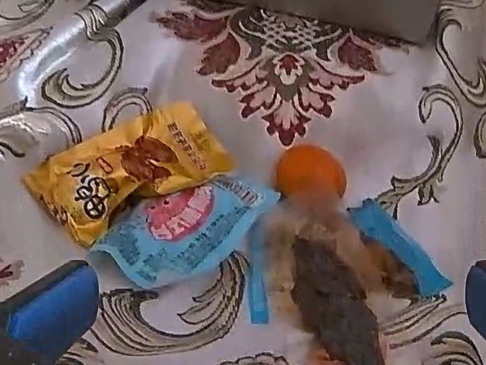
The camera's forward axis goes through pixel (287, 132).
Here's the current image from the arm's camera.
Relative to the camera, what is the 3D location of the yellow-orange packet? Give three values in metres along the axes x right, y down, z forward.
(-0.065, 0.012, 0.308)
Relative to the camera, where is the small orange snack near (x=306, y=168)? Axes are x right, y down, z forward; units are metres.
(0.012, 0.021, 0.296)
